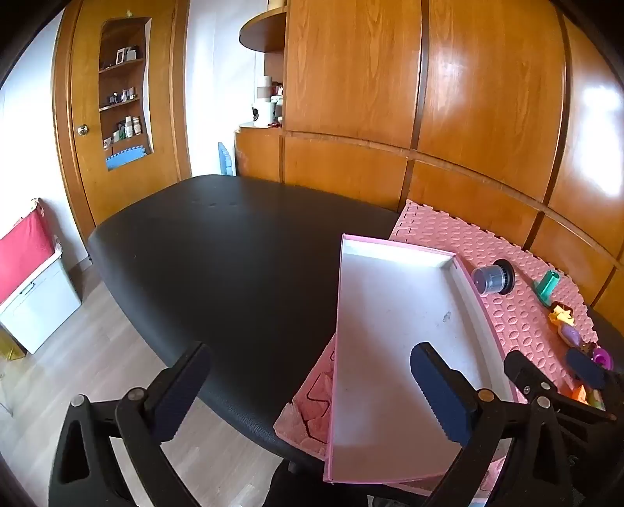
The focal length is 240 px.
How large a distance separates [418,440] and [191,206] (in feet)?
2.183

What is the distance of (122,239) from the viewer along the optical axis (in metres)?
0.449

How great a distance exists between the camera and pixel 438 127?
0.426m

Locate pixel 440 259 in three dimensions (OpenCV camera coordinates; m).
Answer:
(0.198, -0.019, 0.329)

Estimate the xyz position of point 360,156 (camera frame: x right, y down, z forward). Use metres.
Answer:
(0.131, -0.304, 0.571)

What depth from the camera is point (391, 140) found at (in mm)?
505

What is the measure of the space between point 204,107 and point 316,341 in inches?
68.56

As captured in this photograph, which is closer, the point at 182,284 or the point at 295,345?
the point at 295,345

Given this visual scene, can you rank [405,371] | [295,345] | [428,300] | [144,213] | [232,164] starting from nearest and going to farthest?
[405,371] → [295,345] → [428,300] → [144,213] → [232,164]

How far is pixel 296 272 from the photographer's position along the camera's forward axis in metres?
0.360

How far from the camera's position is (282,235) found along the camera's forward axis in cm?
45.0

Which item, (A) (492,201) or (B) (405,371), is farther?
(A) (492,201)

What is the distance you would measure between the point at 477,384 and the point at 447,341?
0.064m

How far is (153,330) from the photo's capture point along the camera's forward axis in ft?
0.910

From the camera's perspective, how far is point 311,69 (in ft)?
1.558

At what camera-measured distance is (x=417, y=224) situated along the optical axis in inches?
17.91

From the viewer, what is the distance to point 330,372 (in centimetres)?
21.0

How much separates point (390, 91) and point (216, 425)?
41.60 inches

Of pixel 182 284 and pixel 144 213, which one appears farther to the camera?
pixel 144 213

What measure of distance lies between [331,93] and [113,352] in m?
1.263

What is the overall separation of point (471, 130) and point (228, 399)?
66.4 cm

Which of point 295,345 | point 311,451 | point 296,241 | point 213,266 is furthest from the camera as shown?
point 296,241

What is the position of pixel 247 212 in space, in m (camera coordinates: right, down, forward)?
(-0.149, -0.140, 0.535)
